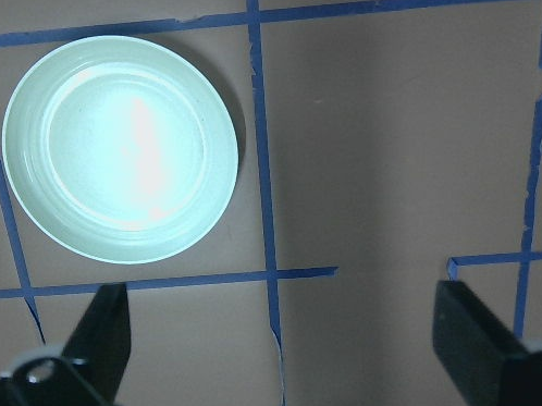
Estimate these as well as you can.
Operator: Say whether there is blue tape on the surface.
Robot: Yes, there are strips of blue tape on the surface.
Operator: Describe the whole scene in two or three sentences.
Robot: A round, pale mint-green plate sits on a grey-brown surface marked with strips of blue tape. The tape forms a rough grid, and much of the surface on the right is empty. Dark gripper fingers reach in from the two bottom corners.
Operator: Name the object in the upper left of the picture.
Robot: It is a pale mint-green plate.
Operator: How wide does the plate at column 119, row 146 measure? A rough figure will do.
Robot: About 198mm across.
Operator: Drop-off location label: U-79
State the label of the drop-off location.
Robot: The drop-off location is labelled U-79.
